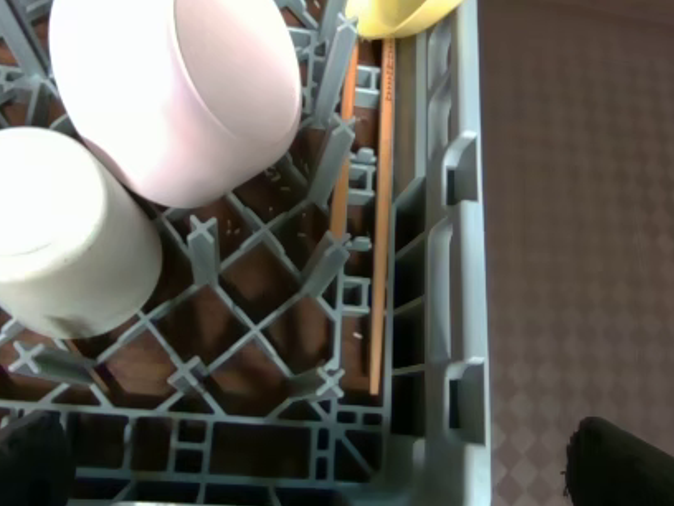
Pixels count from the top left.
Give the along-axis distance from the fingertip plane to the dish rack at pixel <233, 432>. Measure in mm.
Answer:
~127 millimetres
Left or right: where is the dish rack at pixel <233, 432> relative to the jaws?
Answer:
Left
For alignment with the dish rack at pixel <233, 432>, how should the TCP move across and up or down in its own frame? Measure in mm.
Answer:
Left: 42 millimetres / down: 124 millimetres
